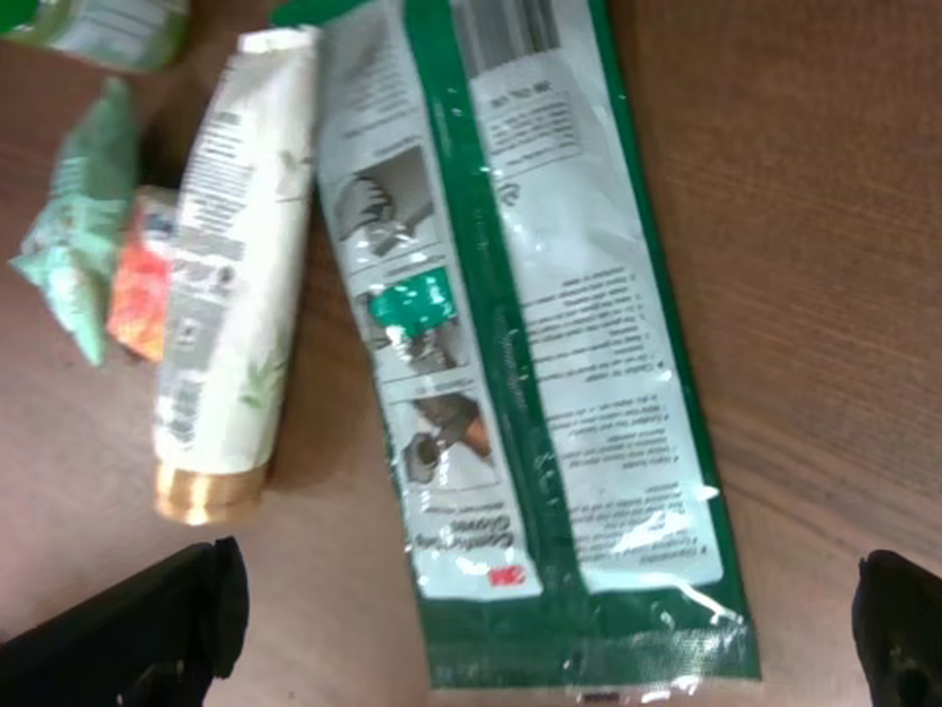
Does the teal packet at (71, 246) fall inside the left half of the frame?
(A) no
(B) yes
B
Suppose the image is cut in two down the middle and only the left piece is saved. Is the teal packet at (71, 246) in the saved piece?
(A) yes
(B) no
A
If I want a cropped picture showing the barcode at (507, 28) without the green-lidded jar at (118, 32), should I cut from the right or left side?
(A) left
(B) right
A
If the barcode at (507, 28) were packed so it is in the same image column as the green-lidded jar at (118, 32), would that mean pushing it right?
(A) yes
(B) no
B
